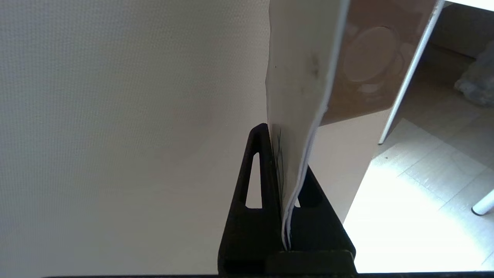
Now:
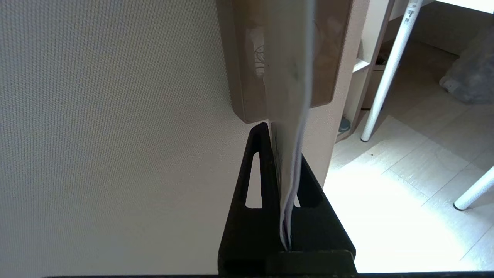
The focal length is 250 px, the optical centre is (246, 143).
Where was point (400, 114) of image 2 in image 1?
[414, 117]
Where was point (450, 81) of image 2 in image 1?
[466, 84]
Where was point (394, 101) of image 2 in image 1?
[408, 104]
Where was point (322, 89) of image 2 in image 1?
[381, 98]
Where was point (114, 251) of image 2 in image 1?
[160, 253]
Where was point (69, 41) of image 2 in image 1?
[164, 54]
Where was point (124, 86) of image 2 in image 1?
[203, 96]
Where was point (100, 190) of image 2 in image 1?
[160, 195]
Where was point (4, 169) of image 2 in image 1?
[83, 174]
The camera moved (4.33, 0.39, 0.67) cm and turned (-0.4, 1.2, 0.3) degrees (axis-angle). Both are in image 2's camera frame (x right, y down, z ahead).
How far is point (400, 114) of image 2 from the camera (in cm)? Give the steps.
In image 1: (414, 117)
Lens distortion: small
Corrected for the turn = (414, 117) rotated by (0.4, -1.2, -0.3) degrees = (406, 115)
Parallax in x = 406 − 400 = 6 px, too small to triangulate
Estimated depth ≈ 137.7 cm
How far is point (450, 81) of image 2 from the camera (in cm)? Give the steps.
In image 1: (466, 84)
Lens distortion: too large to triangulate
Estimated depth ≈ 141.7 cm
